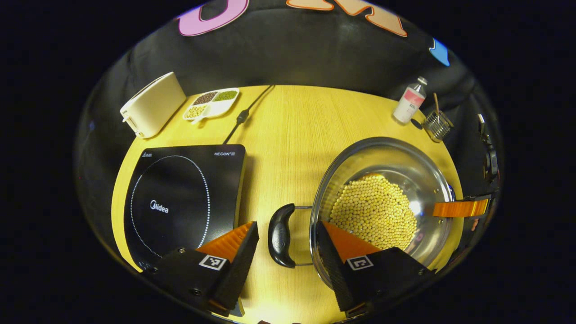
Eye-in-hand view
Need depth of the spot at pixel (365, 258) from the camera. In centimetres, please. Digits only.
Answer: 6.3
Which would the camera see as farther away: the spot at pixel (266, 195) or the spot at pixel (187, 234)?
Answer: spot at pixel (266, 195)
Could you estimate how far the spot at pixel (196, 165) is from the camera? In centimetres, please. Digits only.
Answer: 17.9
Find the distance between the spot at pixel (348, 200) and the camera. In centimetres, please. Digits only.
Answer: 19.1
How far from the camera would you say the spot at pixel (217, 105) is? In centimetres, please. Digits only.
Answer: 31.5
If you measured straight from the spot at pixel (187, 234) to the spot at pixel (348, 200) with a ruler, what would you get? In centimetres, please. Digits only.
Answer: 23.0
